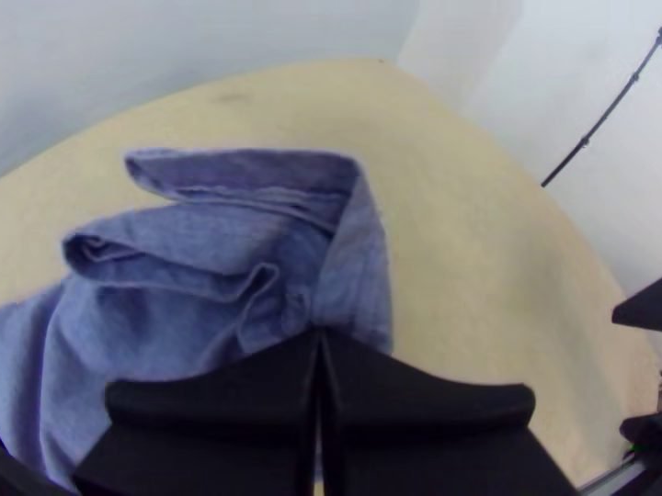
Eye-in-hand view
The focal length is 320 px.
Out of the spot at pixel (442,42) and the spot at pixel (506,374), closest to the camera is the spot at pixel (506,374).
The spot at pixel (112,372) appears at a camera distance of 0.128 meters.
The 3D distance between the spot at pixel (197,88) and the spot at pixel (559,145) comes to 1.666 meters.
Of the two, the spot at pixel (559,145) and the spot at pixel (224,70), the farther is the spot at pixel (559,145).
